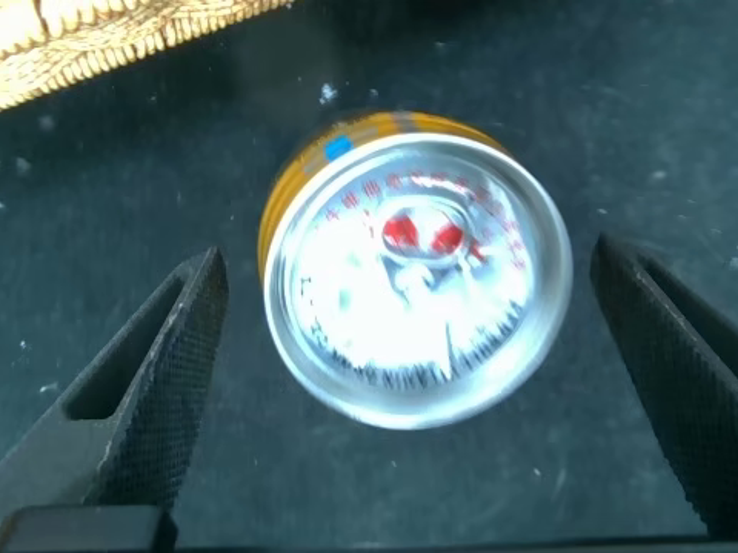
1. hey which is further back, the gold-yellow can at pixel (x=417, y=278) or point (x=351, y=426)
Point (x=351, y=426)
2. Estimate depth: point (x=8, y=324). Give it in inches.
Around 7.0 inches
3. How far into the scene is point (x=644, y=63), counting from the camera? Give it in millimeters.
Around 168 millimeters
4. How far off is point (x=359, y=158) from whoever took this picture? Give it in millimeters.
Around 86 millimeters
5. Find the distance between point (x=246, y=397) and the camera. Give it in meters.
Around 0.198 meters
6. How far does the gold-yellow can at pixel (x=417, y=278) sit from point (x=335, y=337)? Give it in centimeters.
Around 2.0 centimeters
